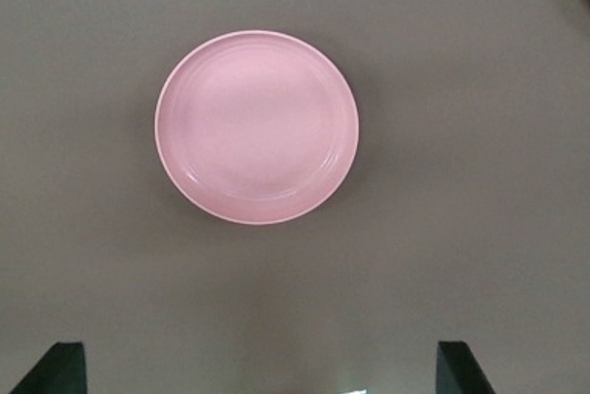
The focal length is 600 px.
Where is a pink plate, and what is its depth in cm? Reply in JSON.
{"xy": [256, 112], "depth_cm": 59.5}
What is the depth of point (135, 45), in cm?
57.1
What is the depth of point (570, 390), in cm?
71.9
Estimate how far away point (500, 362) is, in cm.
70.2
